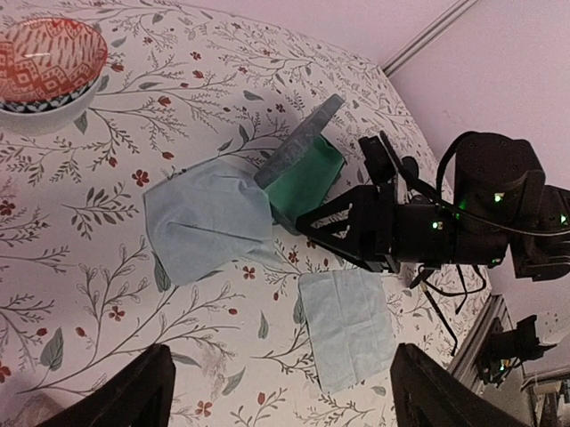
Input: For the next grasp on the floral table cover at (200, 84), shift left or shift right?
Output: left
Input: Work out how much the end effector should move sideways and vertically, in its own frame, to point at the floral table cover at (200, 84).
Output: left: 10.4 cm and up: 7.8 cm
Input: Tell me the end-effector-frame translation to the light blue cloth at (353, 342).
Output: right: 8.0 cm, down: 18.6 cm and forward: 16.0 cm
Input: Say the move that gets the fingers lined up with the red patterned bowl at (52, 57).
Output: left: 21.9 cm and up: 12.9 cm
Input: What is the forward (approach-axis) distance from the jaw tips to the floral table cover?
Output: ~32.2 cm
